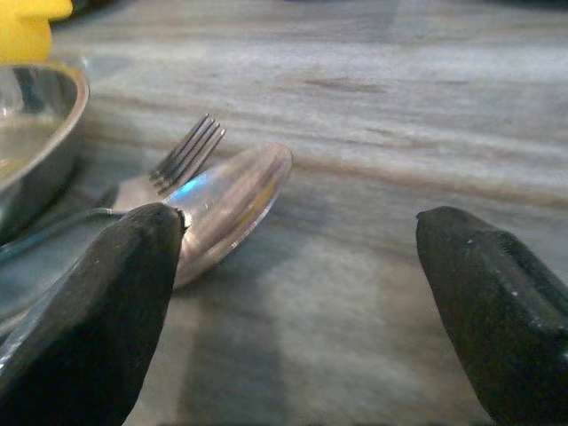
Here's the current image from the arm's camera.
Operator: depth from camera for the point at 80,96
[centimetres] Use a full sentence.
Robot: The estimated depth of the point at 80,96 from the camera is 14.3 cm.
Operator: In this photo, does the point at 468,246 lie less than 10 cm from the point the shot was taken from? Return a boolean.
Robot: true
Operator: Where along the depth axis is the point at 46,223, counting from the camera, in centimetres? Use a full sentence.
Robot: The estimated depth of the point at 46,223 from the camera is 13.6 cm.
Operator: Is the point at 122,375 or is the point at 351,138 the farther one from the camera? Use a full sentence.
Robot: Between the point at 122,375 and the point at 351,138, the more distant from the lens is the point at 351,138.
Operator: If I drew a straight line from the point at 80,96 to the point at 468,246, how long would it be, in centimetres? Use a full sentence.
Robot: Measured in 3D, the distance from the point at 80,96 to the point at 468,246 is 14.8 cm.
